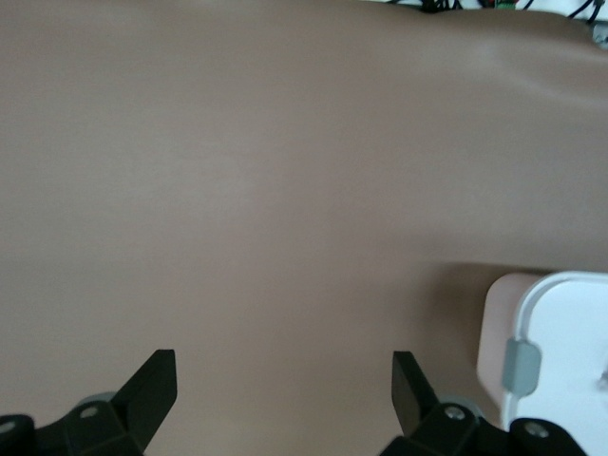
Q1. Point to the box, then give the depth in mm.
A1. (x=560, y=352), 432 millimetres

